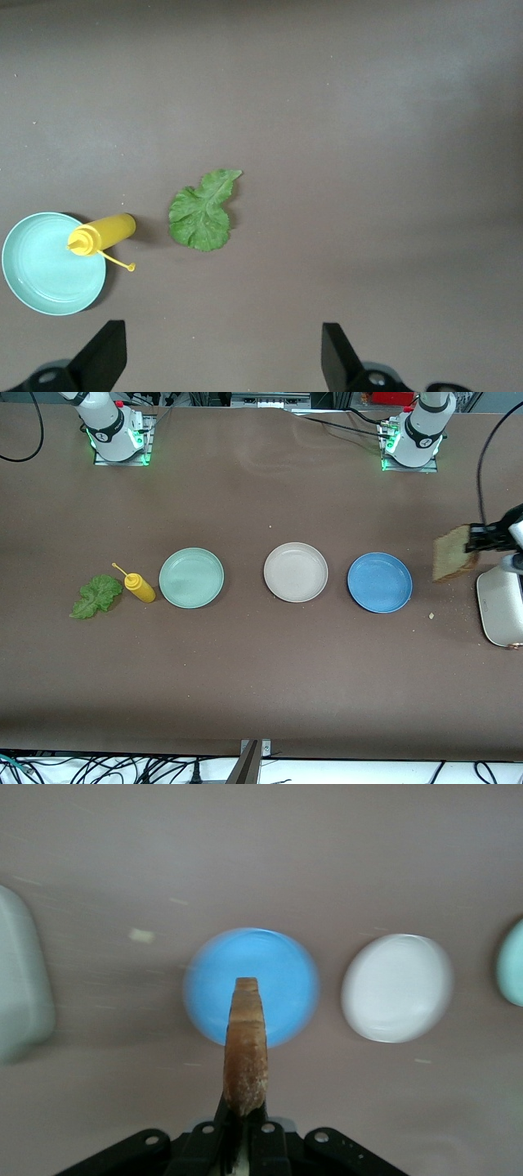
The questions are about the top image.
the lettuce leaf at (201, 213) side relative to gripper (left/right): Left
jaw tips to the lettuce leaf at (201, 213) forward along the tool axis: 43.8 cm
